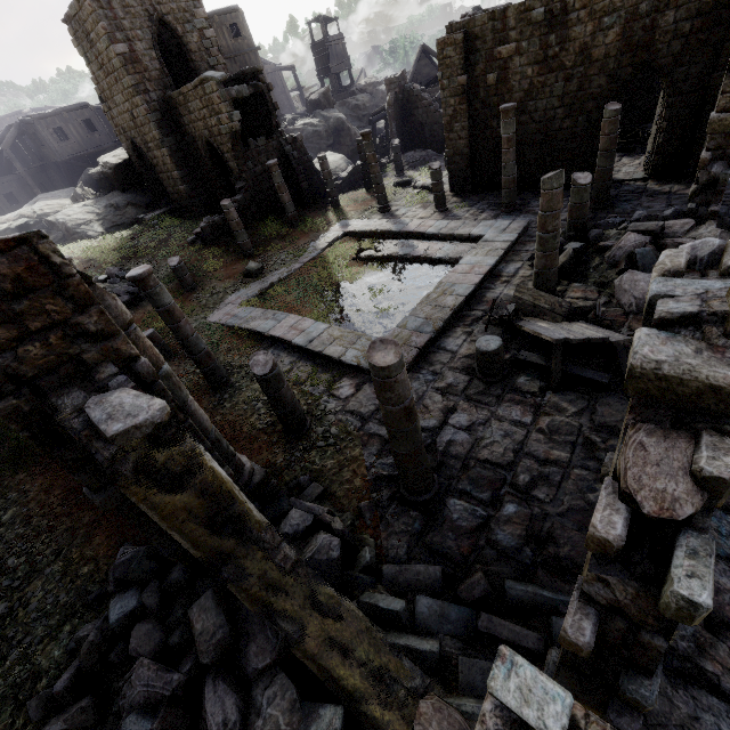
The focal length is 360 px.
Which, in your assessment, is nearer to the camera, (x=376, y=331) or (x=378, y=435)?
(x=378, y=435)

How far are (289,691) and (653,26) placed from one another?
67.1ft

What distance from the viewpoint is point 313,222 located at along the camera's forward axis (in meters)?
19.5

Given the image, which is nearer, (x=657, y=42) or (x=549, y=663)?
(x=549, y=663)

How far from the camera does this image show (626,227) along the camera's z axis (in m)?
11.3

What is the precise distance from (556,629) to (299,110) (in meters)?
63.3

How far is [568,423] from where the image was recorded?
23.5 ft

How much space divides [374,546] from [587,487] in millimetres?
3732

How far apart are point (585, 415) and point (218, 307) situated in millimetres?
13610

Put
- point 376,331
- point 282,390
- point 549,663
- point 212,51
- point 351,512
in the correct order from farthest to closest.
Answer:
point 212,51 → point 376,331 → point 282,390 → point 351,512 → point 549,663

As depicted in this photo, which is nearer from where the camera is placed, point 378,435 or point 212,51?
point 378,435

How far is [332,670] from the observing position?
13.4 ft

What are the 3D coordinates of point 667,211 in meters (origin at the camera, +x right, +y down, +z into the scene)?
(9.30, -4.71, 11.21)

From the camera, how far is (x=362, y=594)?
5.30 metres

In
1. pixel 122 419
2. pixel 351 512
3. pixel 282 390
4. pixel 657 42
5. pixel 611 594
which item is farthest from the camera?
pixel 657 42

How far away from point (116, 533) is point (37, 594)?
142cm

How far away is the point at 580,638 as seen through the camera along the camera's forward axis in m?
2.88

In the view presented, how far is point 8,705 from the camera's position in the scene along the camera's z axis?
534 cm

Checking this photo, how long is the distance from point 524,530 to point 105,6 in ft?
90.8

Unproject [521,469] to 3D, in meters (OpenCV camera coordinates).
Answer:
(2.88, 1.91, 6.69)

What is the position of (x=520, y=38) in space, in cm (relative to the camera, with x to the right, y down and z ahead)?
(625, -1311, 1465)

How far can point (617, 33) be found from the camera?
13.1 metres

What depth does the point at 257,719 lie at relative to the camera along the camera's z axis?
409 centimetres
